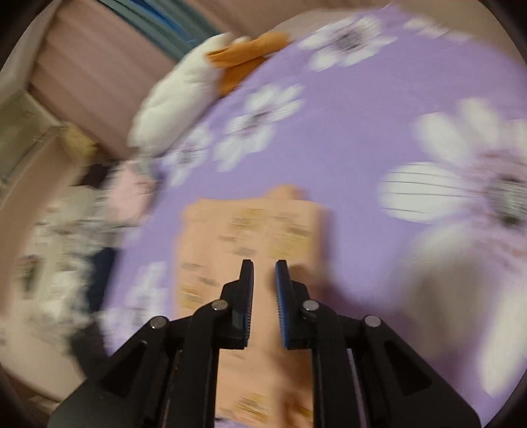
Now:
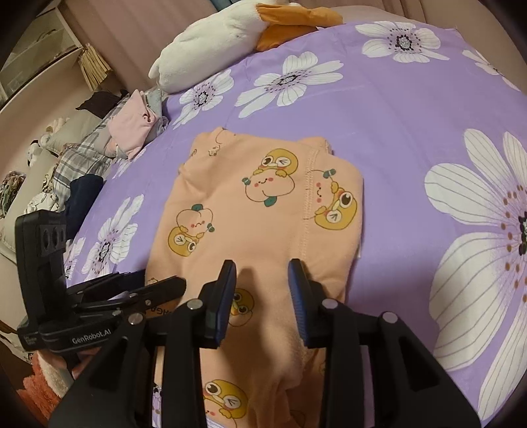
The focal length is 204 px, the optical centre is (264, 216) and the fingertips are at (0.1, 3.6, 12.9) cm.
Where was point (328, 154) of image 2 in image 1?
[293, 201]
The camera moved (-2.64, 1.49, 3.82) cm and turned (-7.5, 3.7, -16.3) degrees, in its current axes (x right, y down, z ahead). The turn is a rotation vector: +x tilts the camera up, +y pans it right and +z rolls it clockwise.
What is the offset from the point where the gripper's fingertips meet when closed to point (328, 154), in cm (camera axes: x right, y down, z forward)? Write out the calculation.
In image 1: (293, 201)
Lens distortion: too large to triangulate
Estimated depth ≈ 14.6 cm
Right of the camera ≈ 4.9 cm
Down from the camera ≈ -4.7 cm
Offset = (right, down, depth) - fingertips = (4.9, -4.7, 14.6) - (0.1, 3.6, 12.9) = (4.8, -8.3, 1.7) cm
Between the fingers? no
